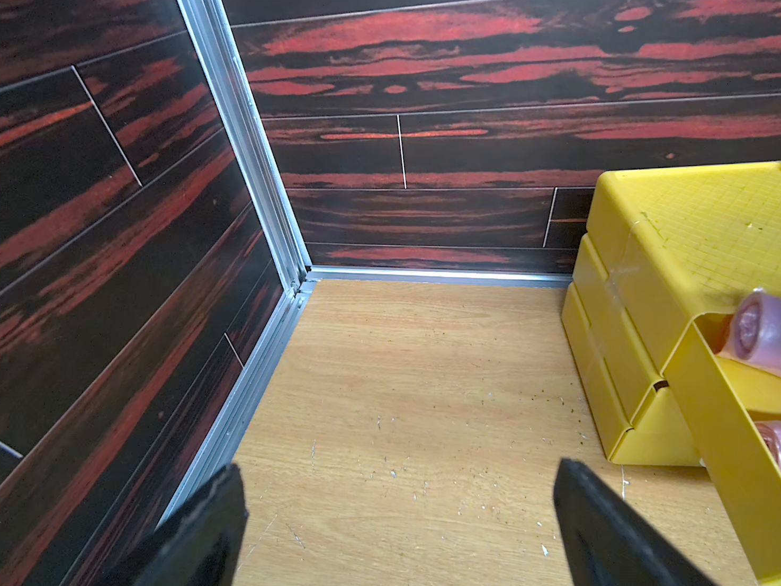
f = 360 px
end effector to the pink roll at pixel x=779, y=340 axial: 0.126 m
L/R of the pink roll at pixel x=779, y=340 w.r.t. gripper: right
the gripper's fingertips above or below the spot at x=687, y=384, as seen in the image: below
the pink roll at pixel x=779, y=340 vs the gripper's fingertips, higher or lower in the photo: higher
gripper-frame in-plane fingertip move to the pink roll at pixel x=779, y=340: right 0.249 m, down 0.050 m
